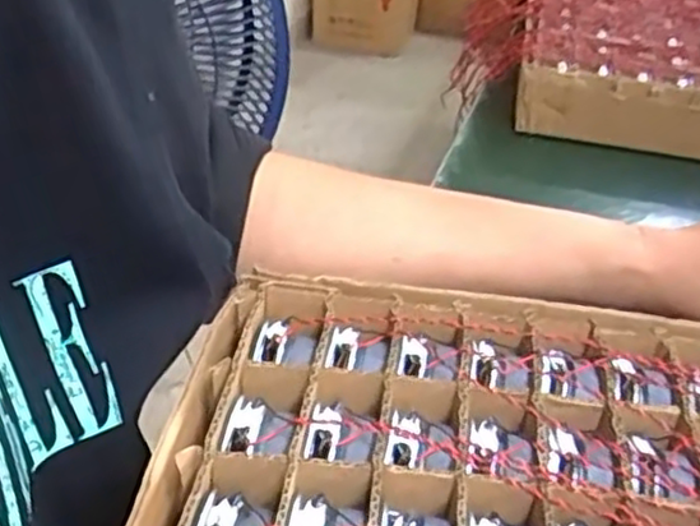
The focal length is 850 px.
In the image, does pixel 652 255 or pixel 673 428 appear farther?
pixel 652 255

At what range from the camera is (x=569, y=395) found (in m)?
0.303

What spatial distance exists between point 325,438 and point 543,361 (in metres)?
0.091

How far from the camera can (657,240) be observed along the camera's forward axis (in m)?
0.370

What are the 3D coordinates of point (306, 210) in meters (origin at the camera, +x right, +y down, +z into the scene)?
(-0.020, -0.023, 0.389)

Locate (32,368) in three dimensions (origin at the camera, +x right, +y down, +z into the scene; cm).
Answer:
(-10.1, 3.4, 26.7)

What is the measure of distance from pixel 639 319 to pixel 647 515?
0.345ft

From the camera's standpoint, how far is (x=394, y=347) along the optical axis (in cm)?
31.2

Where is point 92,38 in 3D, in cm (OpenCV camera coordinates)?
(-7.5, -6.4, 25.2)

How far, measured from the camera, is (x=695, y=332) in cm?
33.2

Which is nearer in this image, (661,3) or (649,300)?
(649,300)

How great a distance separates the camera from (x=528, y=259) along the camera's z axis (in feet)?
1.244

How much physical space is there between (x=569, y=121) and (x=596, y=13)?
6.49 inches

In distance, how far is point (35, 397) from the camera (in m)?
0.270

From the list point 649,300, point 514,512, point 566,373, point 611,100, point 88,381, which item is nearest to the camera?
point 514,512

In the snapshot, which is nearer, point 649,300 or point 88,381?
point 88,381

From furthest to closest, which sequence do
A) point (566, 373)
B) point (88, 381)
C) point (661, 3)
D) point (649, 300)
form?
point (661, 3)
point (649, 300)
point (566, 373)
point (88, 381)

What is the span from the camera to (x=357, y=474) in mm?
258

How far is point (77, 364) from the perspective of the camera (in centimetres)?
27.7

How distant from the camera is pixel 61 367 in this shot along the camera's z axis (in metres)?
0.275

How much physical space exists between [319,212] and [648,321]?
0.490 feet

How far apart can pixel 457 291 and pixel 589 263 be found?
0.216 feet

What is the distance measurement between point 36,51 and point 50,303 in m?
0.077
